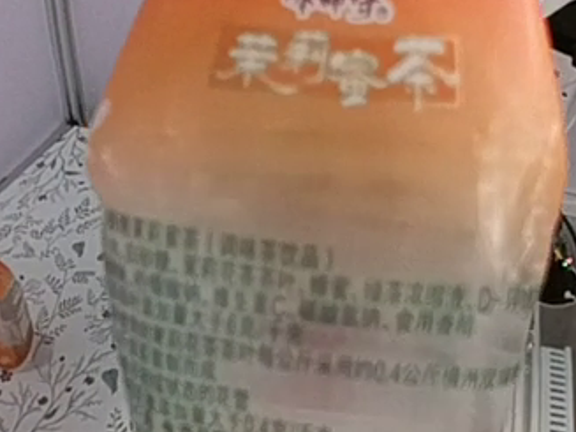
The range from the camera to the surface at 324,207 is 5.6cm.
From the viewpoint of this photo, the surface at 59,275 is 73.5cm away.
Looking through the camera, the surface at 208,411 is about 6.2cm away.
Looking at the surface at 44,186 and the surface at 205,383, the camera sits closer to the surface at 205,383.
